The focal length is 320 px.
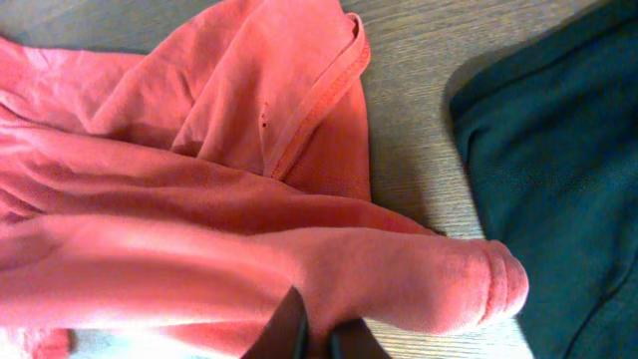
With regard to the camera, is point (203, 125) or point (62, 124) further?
point (62, 124)

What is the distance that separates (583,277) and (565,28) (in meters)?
0.129

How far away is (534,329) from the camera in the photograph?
0.178 metres

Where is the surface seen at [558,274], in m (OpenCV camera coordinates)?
(0.128, 0.051, 0.170)

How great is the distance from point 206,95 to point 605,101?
230 mm

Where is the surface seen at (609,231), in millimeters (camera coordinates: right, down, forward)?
(145, 26, 159)

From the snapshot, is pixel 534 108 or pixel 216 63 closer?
pixel 534 108

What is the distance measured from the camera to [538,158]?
16.7cm

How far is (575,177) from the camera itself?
0.161 metres

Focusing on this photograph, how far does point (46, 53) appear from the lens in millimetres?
300

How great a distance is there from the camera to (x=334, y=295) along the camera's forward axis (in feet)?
0.266

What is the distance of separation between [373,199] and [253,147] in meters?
0.087

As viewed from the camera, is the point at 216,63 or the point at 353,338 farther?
the point at 216,63

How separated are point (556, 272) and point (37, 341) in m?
0.445

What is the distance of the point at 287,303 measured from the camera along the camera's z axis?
0.076 m

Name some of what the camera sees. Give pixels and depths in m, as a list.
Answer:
- shirt (200, 200): 0.217 m

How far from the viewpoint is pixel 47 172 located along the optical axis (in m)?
0.271

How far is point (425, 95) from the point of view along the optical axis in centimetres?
19.4
